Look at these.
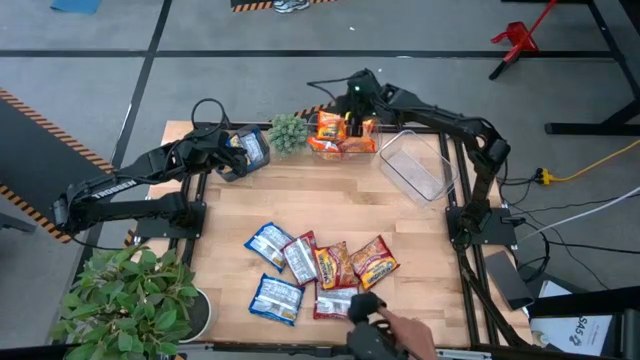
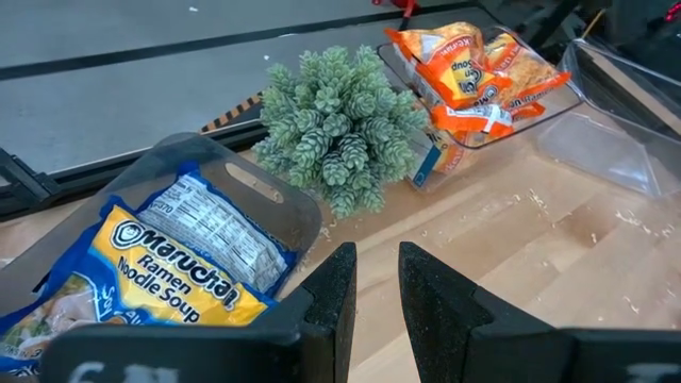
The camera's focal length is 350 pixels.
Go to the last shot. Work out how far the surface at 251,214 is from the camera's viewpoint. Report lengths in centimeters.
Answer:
30.5 cm
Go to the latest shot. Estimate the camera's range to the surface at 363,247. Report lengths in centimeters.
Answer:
35.3 cm
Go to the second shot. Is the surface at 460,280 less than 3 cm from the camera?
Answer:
no
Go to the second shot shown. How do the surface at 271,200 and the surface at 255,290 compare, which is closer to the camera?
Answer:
the surface at 255,290
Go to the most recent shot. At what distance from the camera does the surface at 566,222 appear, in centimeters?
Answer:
44.5 cm
